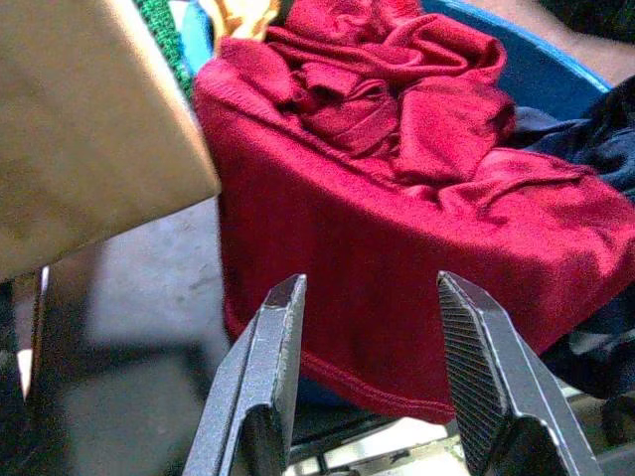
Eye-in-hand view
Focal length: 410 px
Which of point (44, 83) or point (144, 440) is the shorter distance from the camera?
point (44, 83)
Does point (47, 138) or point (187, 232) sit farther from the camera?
point (187, 232)
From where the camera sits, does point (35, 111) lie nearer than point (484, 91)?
yes
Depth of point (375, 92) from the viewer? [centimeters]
26 cm
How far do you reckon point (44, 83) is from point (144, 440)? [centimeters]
28 cm
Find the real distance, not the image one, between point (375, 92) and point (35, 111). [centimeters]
19 cm
